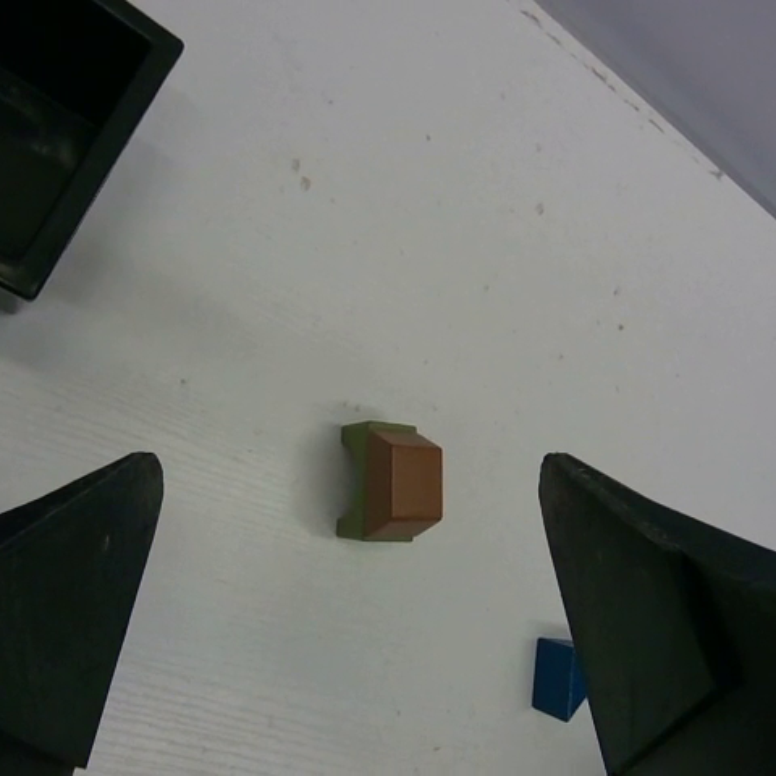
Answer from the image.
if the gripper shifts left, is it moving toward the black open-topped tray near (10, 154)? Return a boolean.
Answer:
true
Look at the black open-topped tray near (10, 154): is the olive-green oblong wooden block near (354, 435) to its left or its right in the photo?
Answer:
right
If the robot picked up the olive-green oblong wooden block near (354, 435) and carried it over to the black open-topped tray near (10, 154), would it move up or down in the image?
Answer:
up
